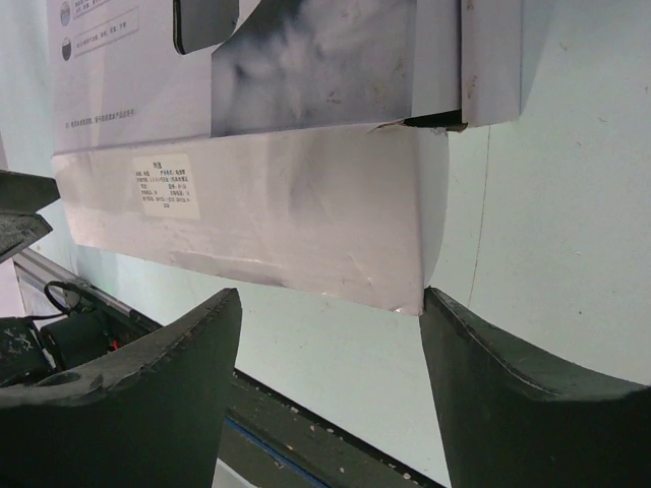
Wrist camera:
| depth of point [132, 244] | 0.25 m. |
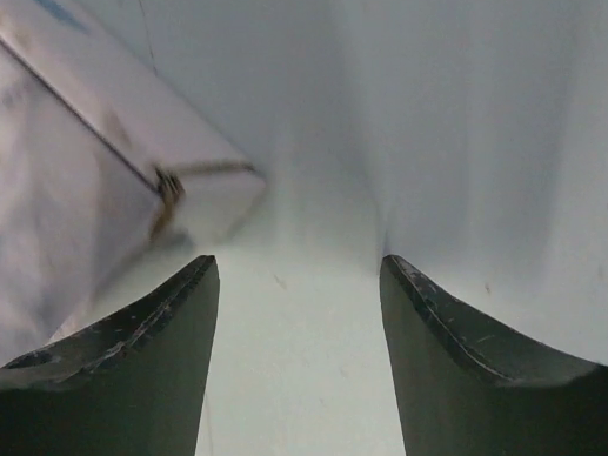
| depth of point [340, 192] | 0.15 m. |
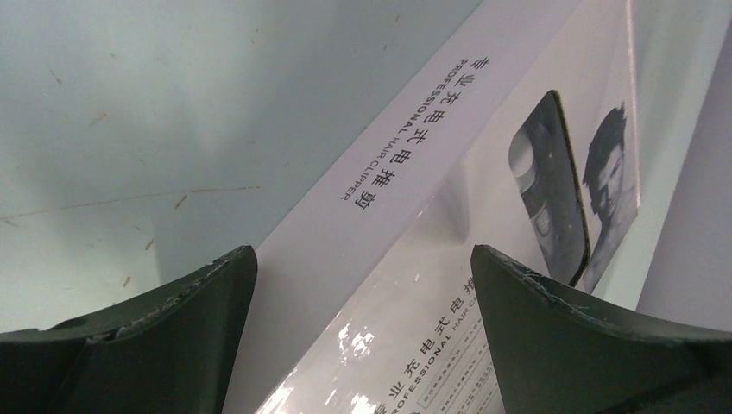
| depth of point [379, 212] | 0.14 m. |
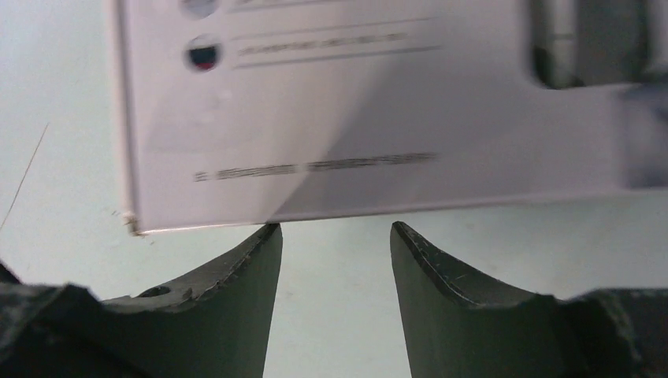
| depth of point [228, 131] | 0.12 m. |
